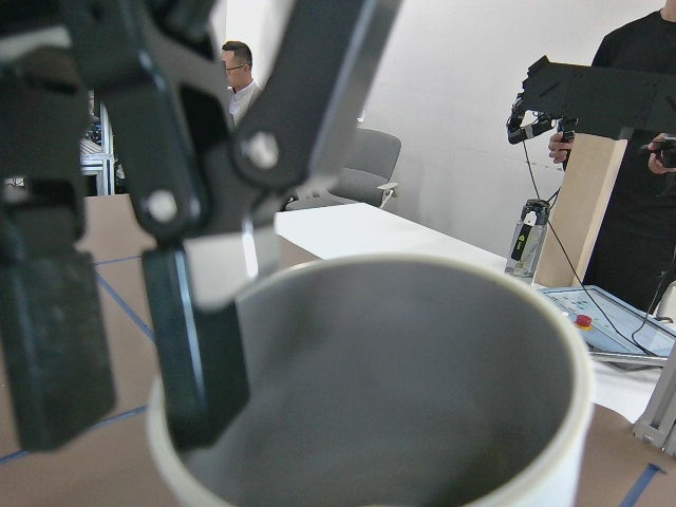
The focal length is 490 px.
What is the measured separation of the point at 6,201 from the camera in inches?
4.46

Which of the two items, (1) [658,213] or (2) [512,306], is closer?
(2) [512,306]

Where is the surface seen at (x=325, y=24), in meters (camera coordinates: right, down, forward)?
(-0.003, -0.044, 0.094)

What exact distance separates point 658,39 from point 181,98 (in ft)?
5.47

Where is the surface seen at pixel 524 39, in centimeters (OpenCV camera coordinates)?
(93.3, -107.1, 246.0)

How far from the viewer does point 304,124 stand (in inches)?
3.86

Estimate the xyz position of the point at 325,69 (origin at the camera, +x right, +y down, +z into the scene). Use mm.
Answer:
(-3, -36, 95)

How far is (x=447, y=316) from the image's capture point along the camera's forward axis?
5.81 inches

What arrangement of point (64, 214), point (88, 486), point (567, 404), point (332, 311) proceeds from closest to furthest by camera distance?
point (567, 404) < point (64, 214) < point (332, 311) < point (88, 486)

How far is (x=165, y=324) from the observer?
110 millimetres

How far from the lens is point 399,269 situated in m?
0.14

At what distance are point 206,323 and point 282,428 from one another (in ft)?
0.18

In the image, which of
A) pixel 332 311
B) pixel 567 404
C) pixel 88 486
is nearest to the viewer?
pixel 567 404

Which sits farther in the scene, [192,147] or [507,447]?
[507,447]

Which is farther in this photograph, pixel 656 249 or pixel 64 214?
pixel 656 249

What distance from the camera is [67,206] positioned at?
0.13m

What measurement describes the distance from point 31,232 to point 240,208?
5.1cm

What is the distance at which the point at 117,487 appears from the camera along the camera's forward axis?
1.436 ft

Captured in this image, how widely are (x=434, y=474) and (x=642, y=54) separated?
1.61 m

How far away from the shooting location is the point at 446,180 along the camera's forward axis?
2.92m

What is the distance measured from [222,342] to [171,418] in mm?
20

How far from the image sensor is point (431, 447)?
0.17 m

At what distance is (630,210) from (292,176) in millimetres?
1567
